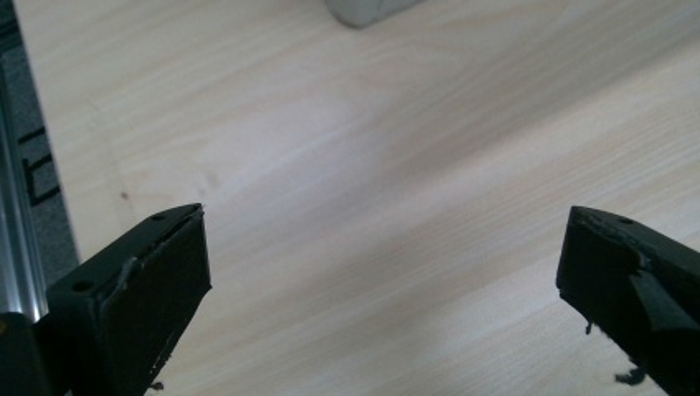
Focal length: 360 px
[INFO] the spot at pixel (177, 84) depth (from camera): 8 in
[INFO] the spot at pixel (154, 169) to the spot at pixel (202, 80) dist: 2 in
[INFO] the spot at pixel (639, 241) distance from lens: 3 in
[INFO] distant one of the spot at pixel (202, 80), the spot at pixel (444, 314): The spot at pixel (202, 80)
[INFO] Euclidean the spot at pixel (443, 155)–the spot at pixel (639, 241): 5 in
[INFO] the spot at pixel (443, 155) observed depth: 7 in
